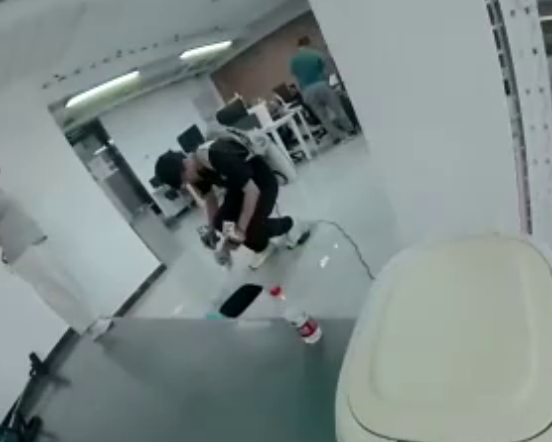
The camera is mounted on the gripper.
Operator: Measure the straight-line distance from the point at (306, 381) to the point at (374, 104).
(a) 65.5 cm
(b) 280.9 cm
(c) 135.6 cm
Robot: a
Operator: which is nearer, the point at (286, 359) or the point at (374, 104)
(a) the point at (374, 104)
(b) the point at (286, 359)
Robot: a
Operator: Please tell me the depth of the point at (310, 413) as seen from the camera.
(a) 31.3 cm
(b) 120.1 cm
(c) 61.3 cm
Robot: c
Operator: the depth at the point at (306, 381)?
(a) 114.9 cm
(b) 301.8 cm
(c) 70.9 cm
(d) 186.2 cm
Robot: c
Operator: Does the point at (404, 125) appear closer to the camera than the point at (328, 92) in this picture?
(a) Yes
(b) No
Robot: a
